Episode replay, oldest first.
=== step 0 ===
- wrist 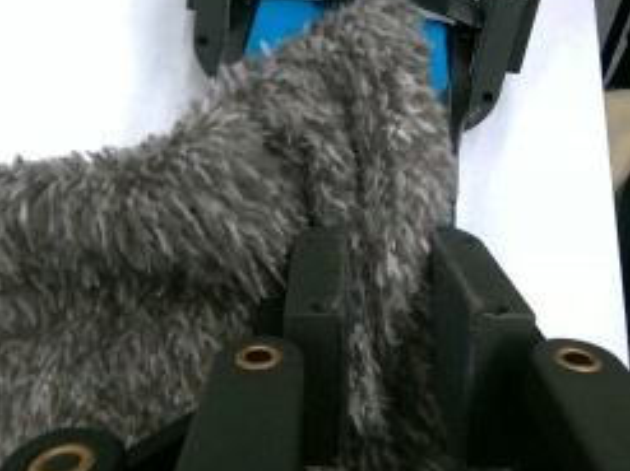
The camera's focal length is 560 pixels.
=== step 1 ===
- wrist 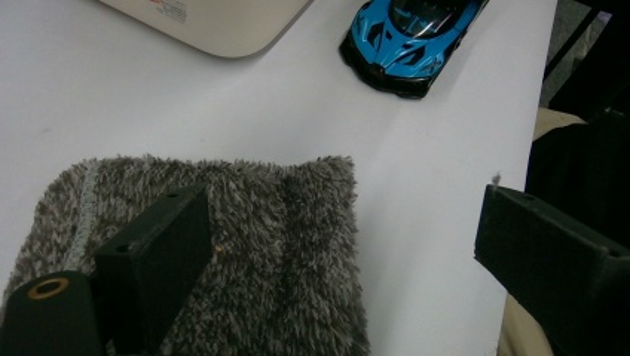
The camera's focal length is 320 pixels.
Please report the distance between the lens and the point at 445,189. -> 7.4 in
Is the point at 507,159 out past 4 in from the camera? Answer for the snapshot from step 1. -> yes
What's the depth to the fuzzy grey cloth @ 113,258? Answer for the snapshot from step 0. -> 3.8 in
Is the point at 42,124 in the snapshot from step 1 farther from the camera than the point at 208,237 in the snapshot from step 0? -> yes
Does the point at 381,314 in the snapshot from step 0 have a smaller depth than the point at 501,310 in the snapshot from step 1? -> yes
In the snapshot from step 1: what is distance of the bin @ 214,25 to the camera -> 7.3 in
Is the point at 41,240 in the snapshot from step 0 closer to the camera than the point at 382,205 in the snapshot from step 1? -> yes
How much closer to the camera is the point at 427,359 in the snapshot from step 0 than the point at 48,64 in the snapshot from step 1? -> 3.9 in
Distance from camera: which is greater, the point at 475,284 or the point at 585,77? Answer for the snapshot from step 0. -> the point at 585,77
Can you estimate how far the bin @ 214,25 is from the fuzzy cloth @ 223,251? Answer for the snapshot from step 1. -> 5.2 in
